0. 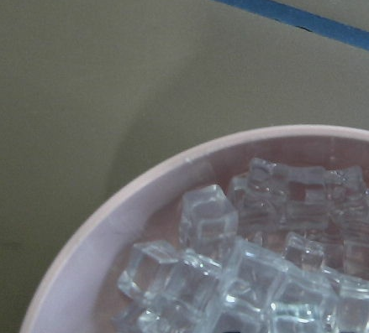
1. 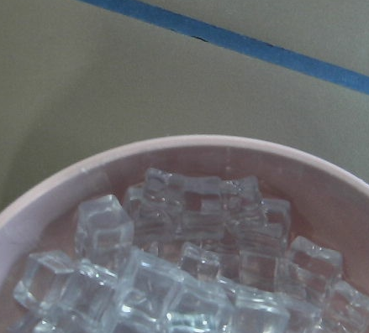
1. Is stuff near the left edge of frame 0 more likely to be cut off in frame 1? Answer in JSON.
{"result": "yes"}
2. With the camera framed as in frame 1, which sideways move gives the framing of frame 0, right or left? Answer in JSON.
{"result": "left"}
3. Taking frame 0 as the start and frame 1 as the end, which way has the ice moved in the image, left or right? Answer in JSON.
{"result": "left"}
